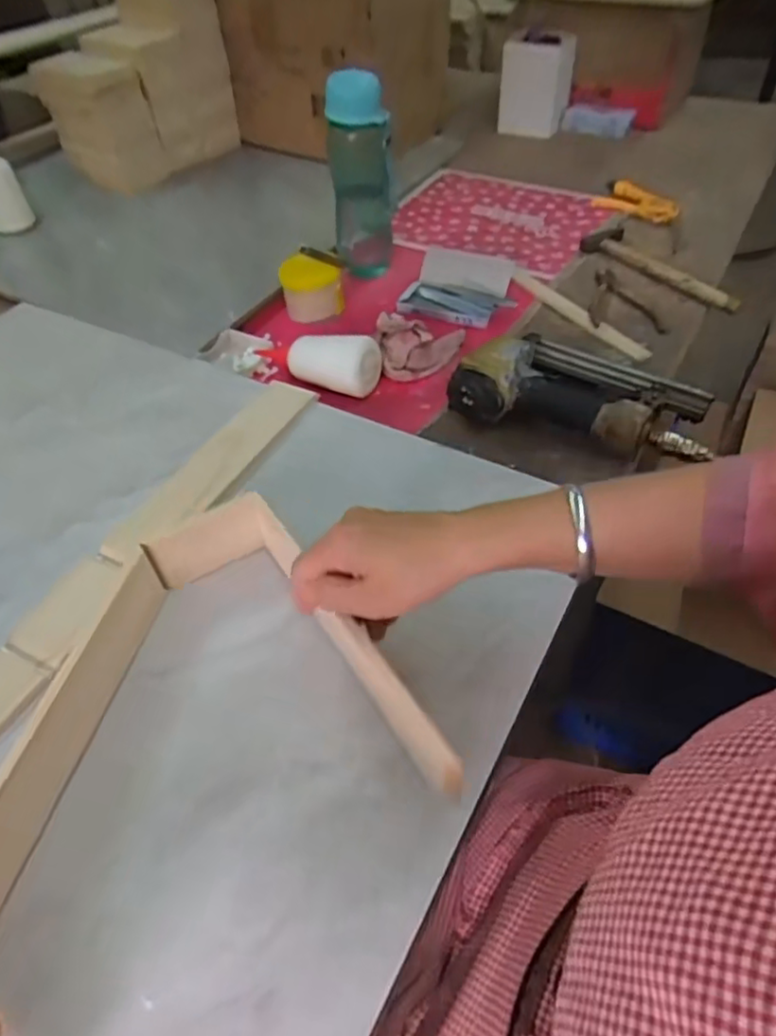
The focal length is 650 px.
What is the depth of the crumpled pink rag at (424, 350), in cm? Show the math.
Edges: (375, 337), (464, 337)
Real size parallel to the image plane ≈ 10.3 cm
Size in pixels = 464 − 375 = 89 px
Depth = focal length × real size / size in pixels = 650 × 10.3 / 89 = 75.2 cm
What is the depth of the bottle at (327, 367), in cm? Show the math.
Edges: (285, 365), (381, 365)
Real size parallel to the image plane ≈ 11.1 cm
Size in pixels = 381 − 285 = 96 px
Depth = focal length × real size / size in pixels = 650 × 11.1 / 96 = 75.2 cm
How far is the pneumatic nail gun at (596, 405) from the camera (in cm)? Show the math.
Edges: (447, 396), (713, 454)
Real size parallel to the image plane ≈ 28.2 cm
Size in pixels = √((713 − 447)² + (454 − 396)²) = 272 px
Depth = focal length × real size / size in pixels = 650 × 28.2 / 272 = 67.4 cm
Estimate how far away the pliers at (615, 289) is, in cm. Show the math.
Edges: (589, 313), (666, 327)
Real size parallel to the image plane ≈ 10.1 cm
Size in pixels = √((666 − 589)² + (327 − 313)²) = 78 px
Depth = focal length × real size / size in pixels = 650 × 10.1 / 78 = 84.2 cm
